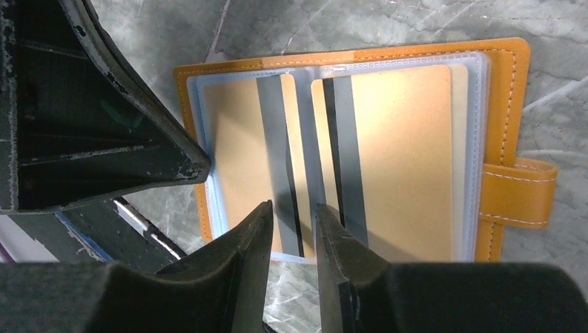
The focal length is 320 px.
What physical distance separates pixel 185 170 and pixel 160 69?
0.210ft

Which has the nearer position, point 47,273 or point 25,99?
point 47,273

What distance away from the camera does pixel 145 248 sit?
0.244 m

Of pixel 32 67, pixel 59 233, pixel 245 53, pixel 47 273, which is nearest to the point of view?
pixel 47 273

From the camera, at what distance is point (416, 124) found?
120 mm

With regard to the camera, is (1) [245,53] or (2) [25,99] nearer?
(2) [25,99]

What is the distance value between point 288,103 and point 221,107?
3.8cm

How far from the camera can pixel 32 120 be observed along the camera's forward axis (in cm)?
11.4

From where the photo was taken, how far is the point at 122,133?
13.3 centimetres

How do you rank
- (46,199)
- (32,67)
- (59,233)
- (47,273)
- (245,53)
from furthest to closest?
(59,233), (245,53), (46,199), (32,67), (47,273)

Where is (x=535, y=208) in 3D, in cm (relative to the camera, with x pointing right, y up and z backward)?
(8.7, -1.5, -11.2)

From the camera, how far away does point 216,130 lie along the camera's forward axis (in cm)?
16.6

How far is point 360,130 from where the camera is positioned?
13.0 cm

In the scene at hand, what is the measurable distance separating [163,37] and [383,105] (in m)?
0.125

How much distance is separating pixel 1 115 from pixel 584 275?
204 mm

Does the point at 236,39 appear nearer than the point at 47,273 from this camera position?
No

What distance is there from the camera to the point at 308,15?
5.31 inches

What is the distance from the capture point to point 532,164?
113mm

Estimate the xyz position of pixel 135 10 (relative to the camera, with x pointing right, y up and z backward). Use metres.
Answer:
(-0.086, 0.085, -0.177)

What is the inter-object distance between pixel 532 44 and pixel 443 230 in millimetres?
73

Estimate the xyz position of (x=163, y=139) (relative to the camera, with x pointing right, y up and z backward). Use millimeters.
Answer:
(-58, 12, -144)

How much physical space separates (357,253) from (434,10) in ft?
0.297

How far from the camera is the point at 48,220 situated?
0.959 feet
